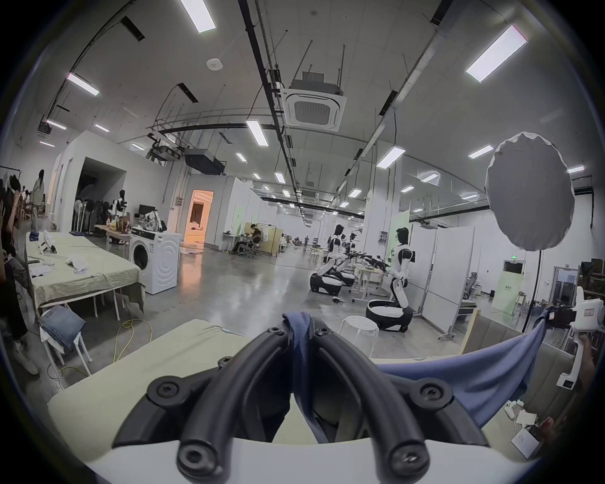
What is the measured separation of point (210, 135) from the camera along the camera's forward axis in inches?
251.87

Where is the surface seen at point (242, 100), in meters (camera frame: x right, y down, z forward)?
(-1.963, -4.627, 4.386)

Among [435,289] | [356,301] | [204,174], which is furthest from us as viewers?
[204,174]

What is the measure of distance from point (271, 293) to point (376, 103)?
569.6 centimetres

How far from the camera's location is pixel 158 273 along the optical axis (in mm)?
1868

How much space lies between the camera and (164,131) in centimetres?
370.4

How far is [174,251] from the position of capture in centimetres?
219.4

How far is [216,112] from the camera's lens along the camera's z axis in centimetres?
491.5

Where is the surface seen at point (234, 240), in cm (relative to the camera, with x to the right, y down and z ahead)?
(-287.6, -9.9, 721.9)

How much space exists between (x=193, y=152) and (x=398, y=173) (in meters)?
7.506

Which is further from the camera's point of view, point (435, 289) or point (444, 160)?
point (444, 160)

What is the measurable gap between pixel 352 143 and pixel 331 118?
4.268 metres

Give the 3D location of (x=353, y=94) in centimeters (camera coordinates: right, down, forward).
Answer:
(141.8, -412.8, 373.1)

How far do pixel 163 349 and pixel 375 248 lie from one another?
20.128 ft

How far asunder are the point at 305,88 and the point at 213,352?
3.278m

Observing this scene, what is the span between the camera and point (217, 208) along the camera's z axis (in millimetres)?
6794

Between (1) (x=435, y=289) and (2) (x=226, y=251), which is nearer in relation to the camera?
(1) (x=435, y=289)

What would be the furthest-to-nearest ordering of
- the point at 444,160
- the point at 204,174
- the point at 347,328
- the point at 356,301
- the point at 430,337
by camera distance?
the point at 204,174, the point at 444,160, the point at 356,301, the point at 430,337, the point at 347,328

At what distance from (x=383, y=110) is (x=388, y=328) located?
5.495 meters

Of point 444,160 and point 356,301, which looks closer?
point 356,301

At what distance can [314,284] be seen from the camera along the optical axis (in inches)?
151.95

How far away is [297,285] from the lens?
433.7 cm

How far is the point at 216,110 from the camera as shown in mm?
4835
